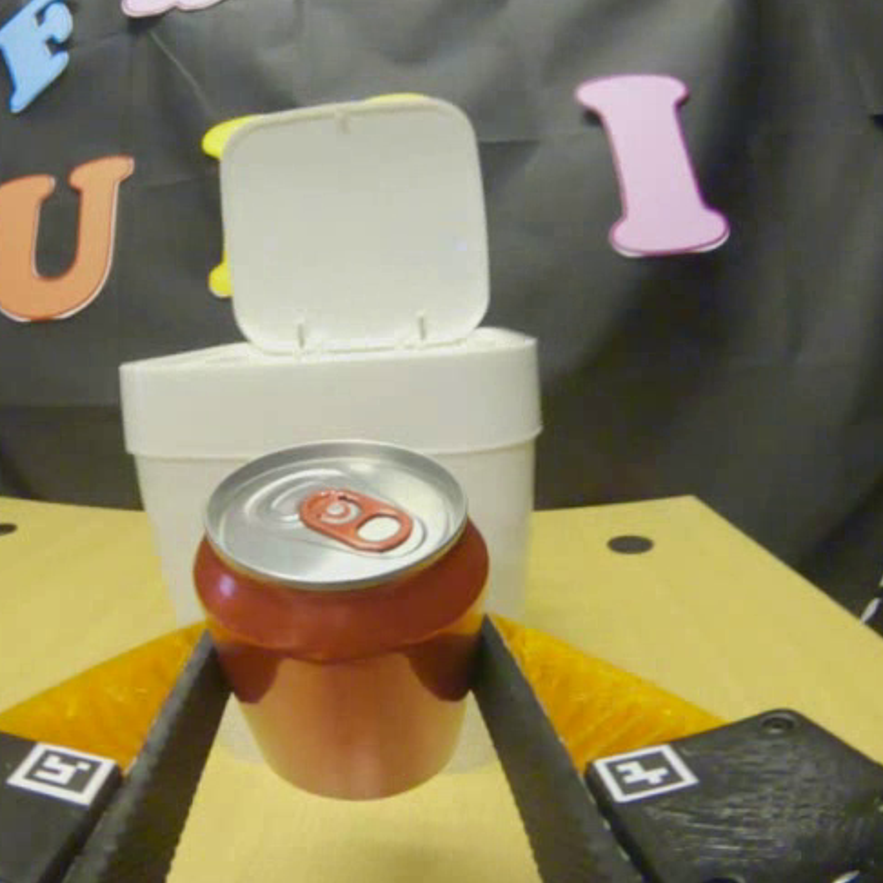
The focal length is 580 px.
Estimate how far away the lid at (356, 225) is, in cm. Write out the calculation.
True span ≈ 19.3 cm
Opposite edges: (226, 238), (485, 214)
Span in the image = √((485 - 226)² + (238 - 214)²) = 260 px
Depth = focal length · true span / span in the image = 580 · 19.3 / 260 = 43.1 cm
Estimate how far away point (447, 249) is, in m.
0.40
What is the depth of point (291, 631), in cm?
9.7
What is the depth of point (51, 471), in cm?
87.6
